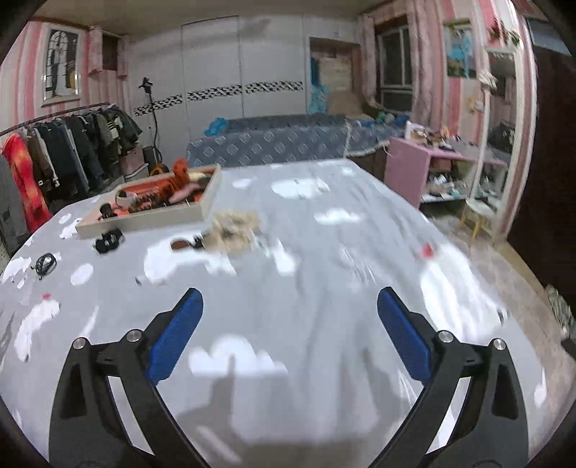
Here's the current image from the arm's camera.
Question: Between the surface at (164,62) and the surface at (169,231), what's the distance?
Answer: 147.1 inches

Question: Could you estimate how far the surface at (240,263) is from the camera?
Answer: 10.3 inches

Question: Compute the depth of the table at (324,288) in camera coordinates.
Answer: 8.6 inches

